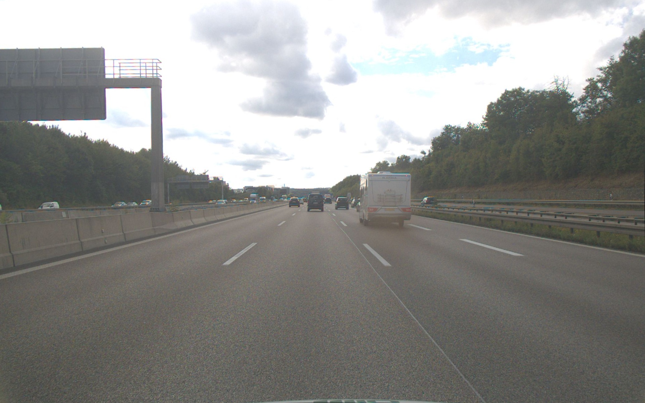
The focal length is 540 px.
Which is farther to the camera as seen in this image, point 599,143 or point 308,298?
point 599,143

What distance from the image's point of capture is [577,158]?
61660 mm

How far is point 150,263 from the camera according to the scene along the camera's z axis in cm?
1255

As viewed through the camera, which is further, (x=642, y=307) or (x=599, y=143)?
(x=599, y=143)

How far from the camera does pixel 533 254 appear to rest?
1472cm

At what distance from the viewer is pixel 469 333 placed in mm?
6138

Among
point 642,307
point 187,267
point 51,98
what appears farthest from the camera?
point 51,98

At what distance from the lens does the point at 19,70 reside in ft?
99.7

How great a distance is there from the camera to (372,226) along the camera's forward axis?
27920 mm

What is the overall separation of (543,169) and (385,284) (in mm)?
68315

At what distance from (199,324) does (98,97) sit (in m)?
28.8

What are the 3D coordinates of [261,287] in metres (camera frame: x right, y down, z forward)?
(-1.12, 1.45, 9.21)

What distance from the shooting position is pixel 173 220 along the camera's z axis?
1018 inches

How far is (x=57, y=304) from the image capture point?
25.3 ft

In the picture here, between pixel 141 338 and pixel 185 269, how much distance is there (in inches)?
224

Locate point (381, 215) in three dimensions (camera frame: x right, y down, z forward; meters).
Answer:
(2.71, 0.80, 27.20)

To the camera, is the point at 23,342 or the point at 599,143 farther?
the point at 599,143

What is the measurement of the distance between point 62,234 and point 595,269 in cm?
1314

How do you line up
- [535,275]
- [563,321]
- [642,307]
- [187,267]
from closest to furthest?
[563,321] → [642,307] → [535,275] → [187,267]

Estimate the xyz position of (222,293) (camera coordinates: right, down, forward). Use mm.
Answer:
(-1677, 1439, 8634)

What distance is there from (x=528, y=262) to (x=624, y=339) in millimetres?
7197

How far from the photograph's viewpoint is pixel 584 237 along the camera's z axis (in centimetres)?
1931

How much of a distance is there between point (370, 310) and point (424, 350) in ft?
6.52
